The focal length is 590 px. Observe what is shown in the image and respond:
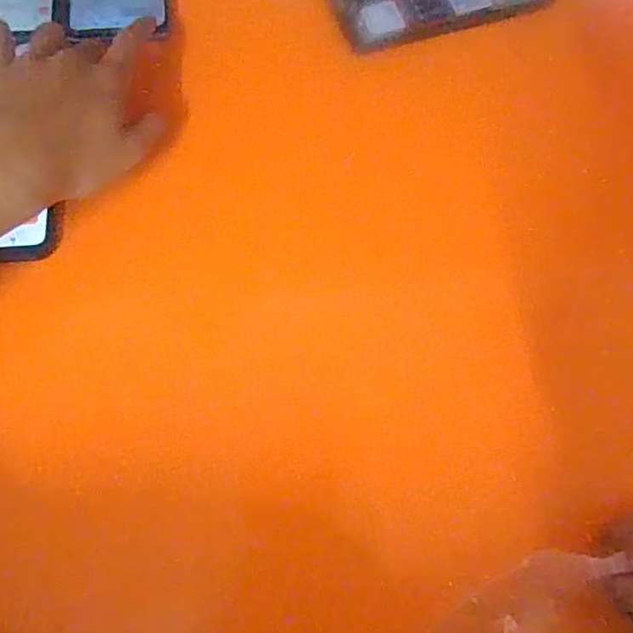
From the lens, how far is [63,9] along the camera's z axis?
40.0 cm

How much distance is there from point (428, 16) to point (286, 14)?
4.23 inches

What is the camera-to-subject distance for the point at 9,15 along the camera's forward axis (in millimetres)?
390

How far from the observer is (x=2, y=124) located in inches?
11.64

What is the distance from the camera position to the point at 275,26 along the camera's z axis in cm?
41.9

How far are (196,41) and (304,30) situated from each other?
8.1 centimetres

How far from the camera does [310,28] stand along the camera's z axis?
0.419 m

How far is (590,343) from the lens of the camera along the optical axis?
405 mm

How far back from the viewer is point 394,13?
420 mm

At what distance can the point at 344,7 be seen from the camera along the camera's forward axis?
42.3 centimetres

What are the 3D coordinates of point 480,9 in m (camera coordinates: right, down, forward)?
(0.125, -0.236, 0.430)

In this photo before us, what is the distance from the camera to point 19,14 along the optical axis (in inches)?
15.42

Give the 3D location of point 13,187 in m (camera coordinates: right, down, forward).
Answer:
(-0.166, -0.072, 0.308)

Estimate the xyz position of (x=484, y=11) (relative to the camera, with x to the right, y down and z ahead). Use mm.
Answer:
(127, -235, 430)
